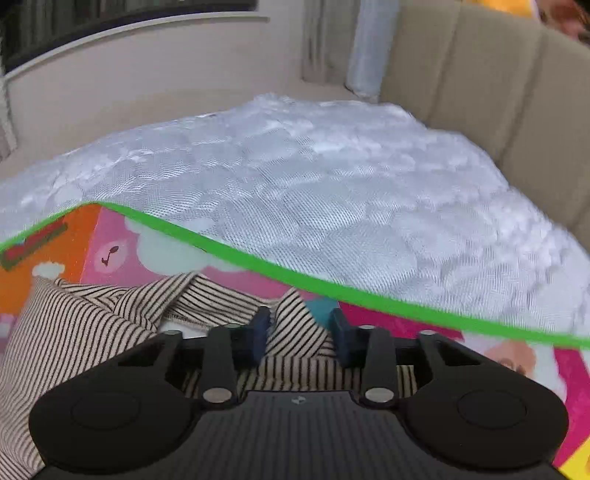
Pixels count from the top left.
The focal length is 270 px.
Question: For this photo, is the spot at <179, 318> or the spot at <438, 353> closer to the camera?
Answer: The spot at <438, 353>

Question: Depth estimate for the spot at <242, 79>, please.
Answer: 108.3 centimeters

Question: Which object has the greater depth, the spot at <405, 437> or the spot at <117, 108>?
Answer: The spot at <117, 108>

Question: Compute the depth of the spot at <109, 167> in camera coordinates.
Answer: 27.0 centimeters

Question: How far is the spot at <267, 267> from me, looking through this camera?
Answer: 17.7 centimeters

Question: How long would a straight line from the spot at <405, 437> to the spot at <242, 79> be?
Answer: 136.0 centimeters

